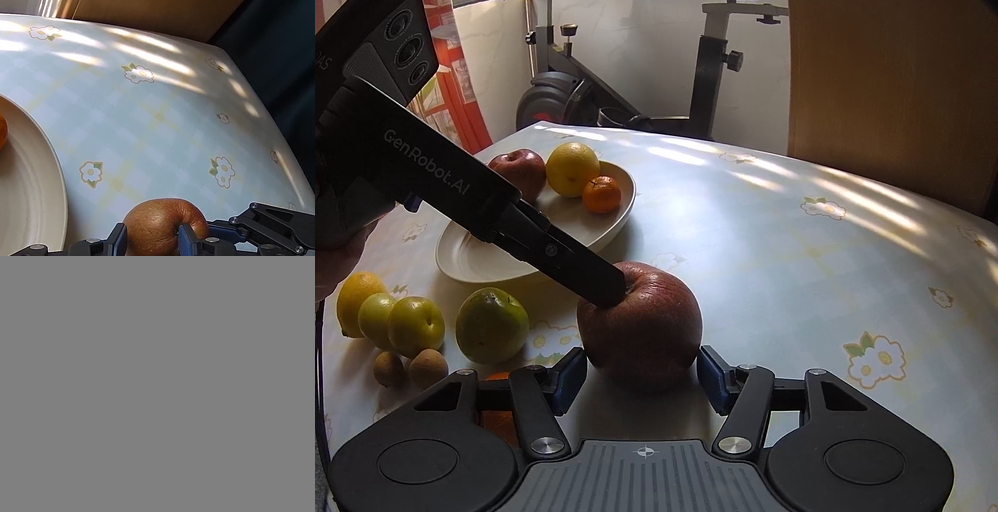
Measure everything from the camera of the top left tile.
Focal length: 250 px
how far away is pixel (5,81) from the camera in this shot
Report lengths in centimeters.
22.2 cm
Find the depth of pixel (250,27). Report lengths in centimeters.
52.3 cm
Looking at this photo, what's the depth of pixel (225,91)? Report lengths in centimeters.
43.3 cm
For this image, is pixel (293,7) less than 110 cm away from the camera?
Yes
